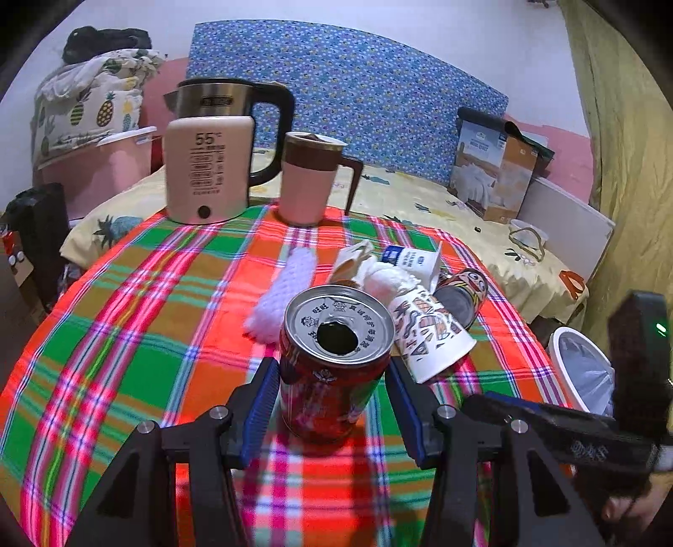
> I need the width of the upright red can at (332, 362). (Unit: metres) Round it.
About 0.04 m
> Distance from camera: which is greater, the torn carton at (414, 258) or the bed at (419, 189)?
The bed
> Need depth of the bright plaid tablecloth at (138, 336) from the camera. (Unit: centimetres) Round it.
About 16 cm
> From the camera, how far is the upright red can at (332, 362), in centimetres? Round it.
About 9 cm
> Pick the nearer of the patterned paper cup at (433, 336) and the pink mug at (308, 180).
The patterned paper cup
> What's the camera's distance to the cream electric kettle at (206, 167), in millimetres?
About 288 mm
